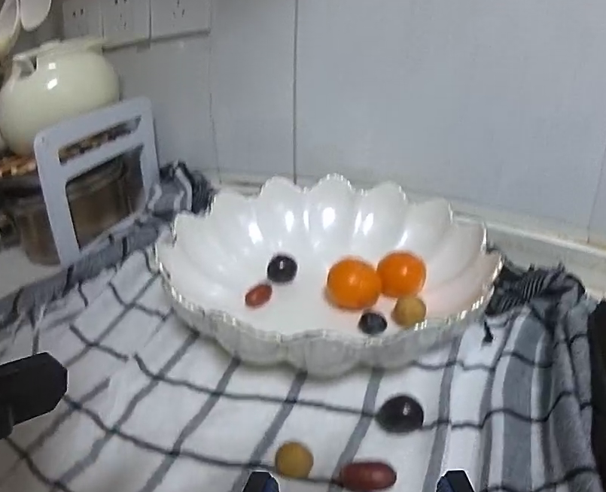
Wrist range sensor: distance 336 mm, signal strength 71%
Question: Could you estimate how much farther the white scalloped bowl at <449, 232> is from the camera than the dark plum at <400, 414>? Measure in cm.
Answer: ~16.9 cm

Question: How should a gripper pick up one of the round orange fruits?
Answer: Close the fingers gently around its sides and lift it slowly so the soft fruit isn't squashed.

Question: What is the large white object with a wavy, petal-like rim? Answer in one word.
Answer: Bowl

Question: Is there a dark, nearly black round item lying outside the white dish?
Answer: Yes, a dark round item is lying on the cloth in front of the dish.

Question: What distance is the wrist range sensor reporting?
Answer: The wrist range sensor is reporting a distance of 336 mm.

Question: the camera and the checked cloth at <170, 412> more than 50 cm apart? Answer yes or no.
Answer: No

